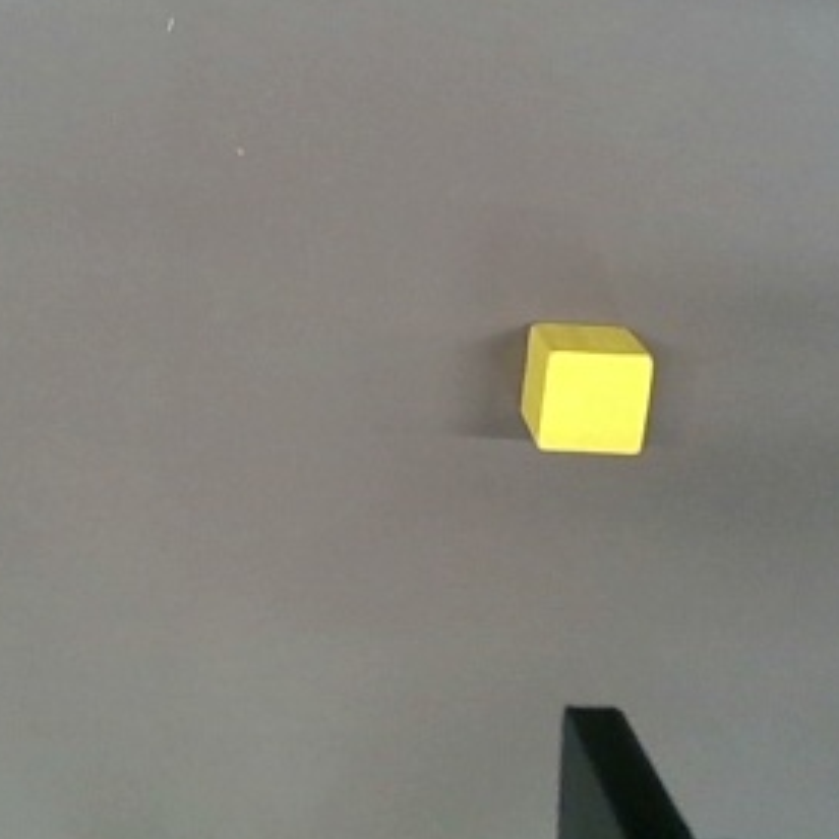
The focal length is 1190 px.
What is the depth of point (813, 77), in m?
0.56
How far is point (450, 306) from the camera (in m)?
0.59
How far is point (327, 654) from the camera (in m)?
0.64
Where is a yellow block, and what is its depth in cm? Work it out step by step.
Position in the image: (584, 401)
Opposite edges: (582, 449), (591, 324)
Size in the image = √((591 - 582)² + (449 - 324)²) = 125 px
Real size ≈ 6.2 cm
Distance from the camera = focal length × real size / size in the image = 1190 × 6.2 / 125 = 59.0 cm
